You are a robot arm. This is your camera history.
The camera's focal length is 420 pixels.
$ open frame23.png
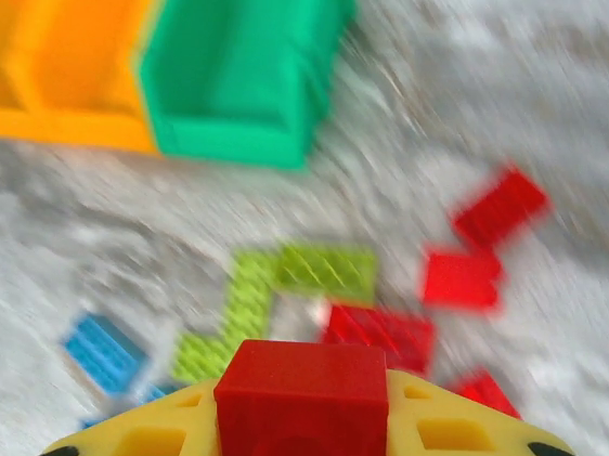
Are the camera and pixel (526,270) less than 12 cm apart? No.
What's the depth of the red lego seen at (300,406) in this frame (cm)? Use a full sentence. From the lens, the red lego seen at (300,406) is about 6.8 cm away.
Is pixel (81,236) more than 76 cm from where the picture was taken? No.
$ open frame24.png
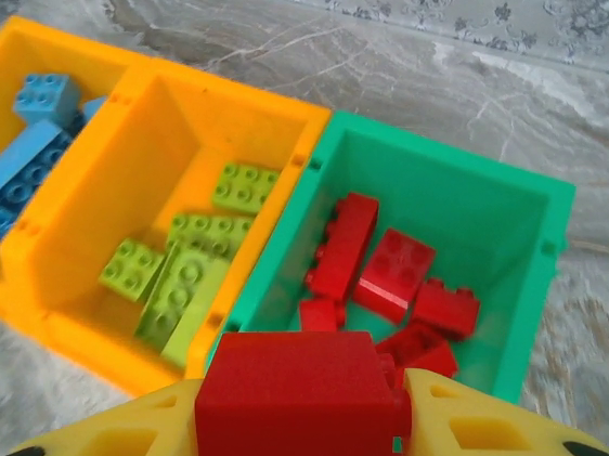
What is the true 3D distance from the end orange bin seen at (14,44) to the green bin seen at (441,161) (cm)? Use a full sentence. Going straight from the end orange bin seen at (14,44) to the green bin seen at (441,161) covers 29.1 cm.
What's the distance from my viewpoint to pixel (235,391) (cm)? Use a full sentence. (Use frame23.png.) Along the camera's viewing axis, pixel (235,391) is 6.9 cm out.
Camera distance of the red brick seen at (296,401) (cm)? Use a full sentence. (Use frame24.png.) The camera is separated from the red brick seen at (296,401) by 7.1 cm.
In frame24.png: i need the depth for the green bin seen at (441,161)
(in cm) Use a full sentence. The distance between the camera and the green bin seen at (441,161) comes out to 20.6 cm.
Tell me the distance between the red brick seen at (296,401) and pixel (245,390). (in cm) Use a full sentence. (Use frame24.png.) The real-world distance between the red brick seen at (296,401) and pixel (245,390) is approximately 1.0 cm.
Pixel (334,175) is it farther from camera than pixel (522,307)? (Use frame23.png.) Yes.
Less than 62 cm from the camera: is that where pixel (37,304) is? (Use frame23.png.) Yes.
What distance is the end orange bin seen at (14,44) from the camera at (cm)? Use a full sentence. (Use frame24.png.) Seen from the camera, the end orange bin seen at (14,44) lies at a depth of 28.6 cm.
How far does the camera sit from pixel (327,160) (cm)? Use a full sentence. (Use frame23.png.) The depth of pixel (327,160) is 31.1 cm.
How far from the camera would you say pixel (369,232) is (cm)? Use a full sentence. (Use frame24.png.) The z-distance from the camera to pixel (369,232) is 24.8 cm.
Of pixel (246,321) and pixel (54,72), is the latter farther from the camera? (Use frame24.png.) Yes.
